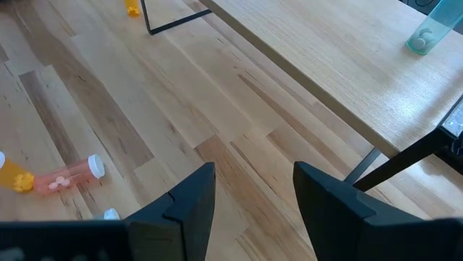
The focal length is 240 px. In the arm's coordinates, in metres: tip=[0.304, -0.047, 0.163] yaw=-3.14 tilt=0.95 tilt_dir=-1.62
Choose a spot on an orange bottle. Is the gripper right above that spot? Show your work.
Orange bottle: pixel (17, 177)
Going straight down, the gripper lands at: (234, 236)
Gap right in the image ≈ -0.229 m
Gap up in the image ≈ 0.046 m
Image right, in the arm's axes = (cos(yaw), sin(yaw)) = (cos(-3.14), sin(-3.14)) = (-1.000, -0.002)
Image up, in the arm's axes = (-sin(yaw), cos(yaw)) = (0.002, -1.000)
Move = gap right * image right + gap up * image up = -0.229 * (-1.000, -0.002) + 0.046 * (0.002, -1.000) = (0.229, -0.046) m
New position = tip + move = (0.304, -0.047) + (0.229, -0.046) = (0.533, -0.093) m
Length of the move = sqrt(0.229^2 + (-0.046)^2) = 0.234 m
Lined up (within 0.02 m)? 0.234 >= 0.02, so no
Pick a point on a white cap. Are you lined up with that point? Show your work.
White cap: pixel (95, 163)
Going straight down, the gripper lands at: (234, 236)
Gap right in the image ≈ -0.156 m
Gap up in the image ≈ 0.066 m
Image right, in the arm's axes = (cos(yaw), sin(yaw)) = (cos(-3.14), sin(-3.14)) = (-1.000, -0.002)
Image up, in the arm's axes = (-sin(yaw), cos(yaw)) = (0.002, -1.000)
Move = gap right * image right + gap up * image up = -0.156 * (-1.000, -0.002) + 0.066 * (0.002, -1.000) = (0.156, -0.066) m
New position = tip + move = (0.304, -0.047) + (0.156, -0.066) = (0.460, -0.113) m
Length of the move = sqrt(0.156^2 + (-0.066)^2) = 0.169 m
Lined up (within 0.02 m)? 0.169 >= 0.02, so no
